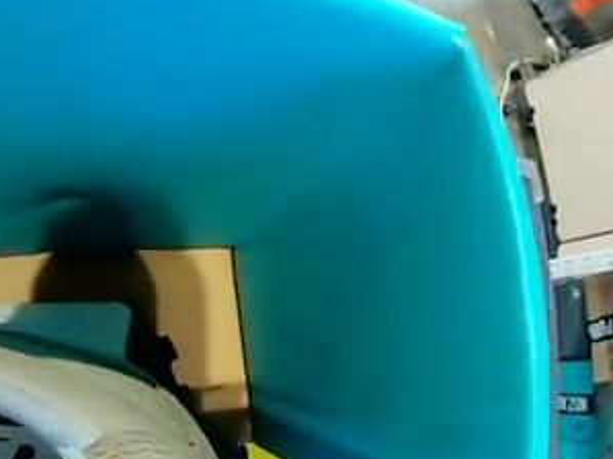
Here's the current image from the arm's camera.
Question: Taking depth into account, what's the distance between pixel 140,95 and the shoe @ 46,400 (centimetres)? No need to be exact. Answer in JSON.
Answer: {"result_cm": 6}

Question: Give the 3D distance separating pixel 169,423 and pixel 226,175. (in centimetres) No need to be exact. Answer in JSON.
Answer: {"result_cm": 7}

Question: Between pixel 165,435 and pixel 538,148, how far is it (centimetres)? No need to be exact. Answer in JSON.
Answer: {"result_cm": 232}

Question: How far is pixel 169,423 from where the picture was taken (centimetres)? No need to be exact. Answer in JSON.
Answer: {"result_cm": 7}

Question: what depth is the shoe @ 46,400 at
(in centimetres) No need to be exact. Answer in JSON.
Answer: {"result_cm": 6}

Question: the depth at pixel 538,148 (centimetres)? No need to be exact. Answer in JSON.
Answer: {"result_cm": 198}

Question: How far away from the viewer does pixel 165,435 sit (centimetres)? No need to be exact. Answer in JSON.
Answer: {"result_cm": 7}

